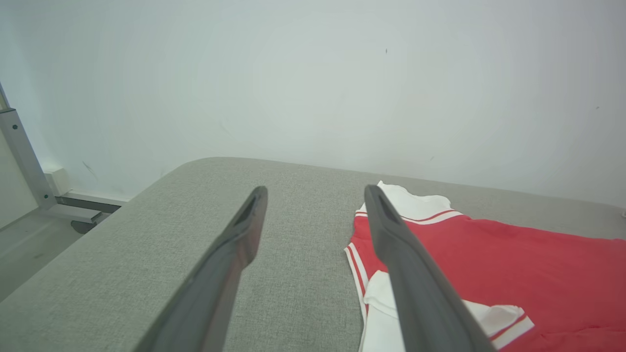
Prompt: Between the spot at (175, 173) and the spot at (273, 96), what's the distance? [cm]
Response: 30.4cm.

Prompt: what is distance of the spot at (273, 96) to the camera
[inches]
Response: 23.8in.

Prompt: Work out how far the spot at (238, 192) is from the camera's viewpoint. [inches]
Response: 15.2in.

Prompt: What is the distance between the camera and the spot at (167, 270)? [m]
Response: 0.249m.

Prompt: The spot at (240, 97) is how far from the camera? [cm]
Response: 61.0cm.

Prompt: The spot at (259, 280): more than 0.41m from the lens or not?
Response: Nope.

